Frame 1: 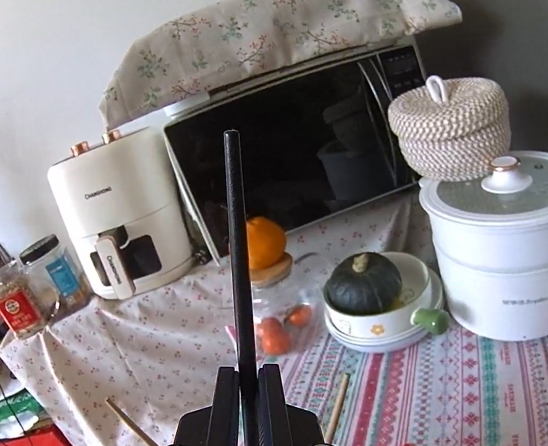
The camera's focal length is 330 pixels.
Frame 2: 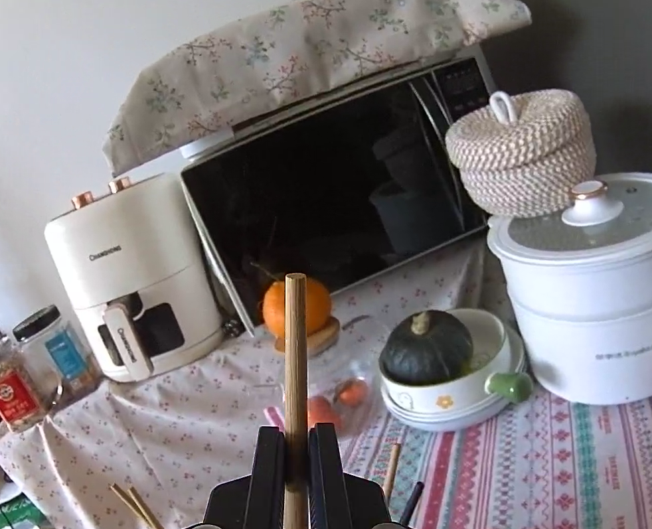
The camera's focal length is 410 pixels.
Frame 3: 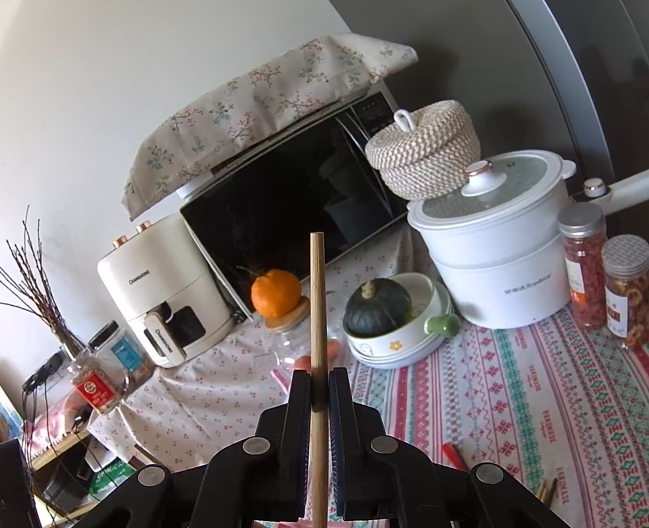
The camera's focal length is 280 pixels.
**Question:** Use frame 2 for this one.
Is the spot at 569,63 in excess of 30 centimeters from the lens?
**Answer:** Yep.

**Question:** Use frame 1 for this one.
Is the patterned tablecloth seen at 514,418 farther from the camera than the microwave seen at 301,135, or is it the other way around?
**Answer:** The microwave is farther.

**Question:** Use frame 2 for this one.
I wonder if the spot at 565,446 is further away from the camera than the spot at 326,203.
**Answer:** Nope.

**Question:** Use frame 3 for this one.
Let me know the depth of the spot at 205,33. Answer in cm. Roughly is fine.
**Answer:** Its depth is about 77 centimeters.

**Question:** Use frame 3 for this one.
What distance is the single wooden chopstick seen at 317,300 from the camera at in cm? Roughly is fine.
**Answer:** I'd estimate 14 centimeters.

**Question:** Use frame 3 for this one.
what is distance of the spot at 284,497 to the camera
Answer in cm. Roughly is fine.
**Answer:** 6 centimeters from the camera.

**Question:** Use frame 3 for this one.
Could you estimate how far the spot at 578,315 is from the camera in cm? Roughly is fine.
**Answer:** Maybe 33 centimeters.

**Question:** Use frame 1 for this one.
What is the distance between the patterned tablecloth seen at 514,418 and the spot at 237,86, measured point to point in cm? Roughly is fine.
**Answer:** Straight line: 59 centimeters.

